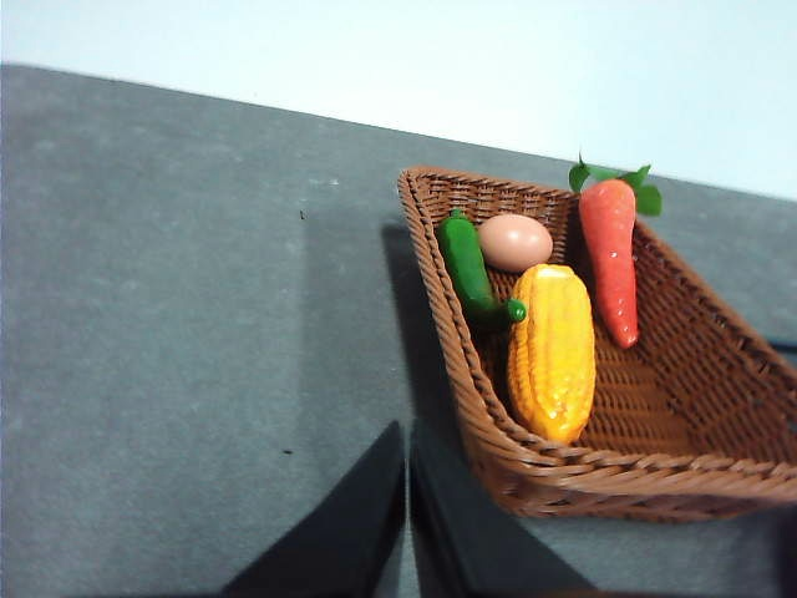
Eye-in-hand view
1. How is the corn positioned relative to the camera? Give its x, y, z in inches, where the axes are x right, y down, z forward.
2.9, 1.1, 11.2
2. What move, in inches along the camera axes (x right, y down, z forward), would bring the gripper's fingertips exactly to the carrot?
5.7, -2.5, 11.4
